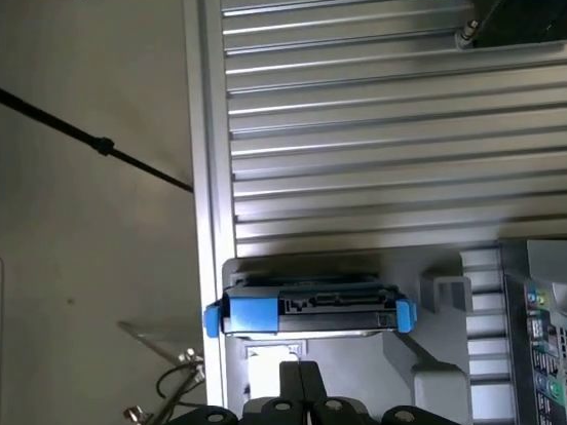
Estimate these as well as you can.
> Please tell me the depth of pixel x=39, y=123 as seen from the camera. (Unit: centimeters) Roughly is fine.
From where the picture was taken, pixel x=39, y=123 is about 127 centimeters away.
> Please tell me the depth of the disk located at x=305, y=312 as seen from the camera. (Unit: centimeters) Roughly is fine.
From where the picture was taken, the disk located at x=305, y=312 is about 22 centimeters away.
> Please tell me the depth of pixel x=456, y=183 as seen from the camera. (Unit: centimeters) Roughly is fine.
From where the picture was taken, pixel x=456, y=183 is about 37 centimeters away.
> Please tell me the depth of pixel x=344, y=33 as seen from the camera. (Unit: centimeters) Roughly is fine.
From where the picture was taken, pixel x=344, y=33 is about 39 centimeters away.
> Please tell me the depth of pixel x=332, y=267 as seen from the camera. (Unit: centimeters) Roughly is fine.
From where the picture was taken, pixel x=332, y=267 is about 37 centimeters away.
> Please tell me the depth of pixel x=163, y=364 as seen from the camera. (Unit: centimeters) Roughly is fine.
From where the picture was taken, pixel x=163, y=364 is about 119 centimeters away.
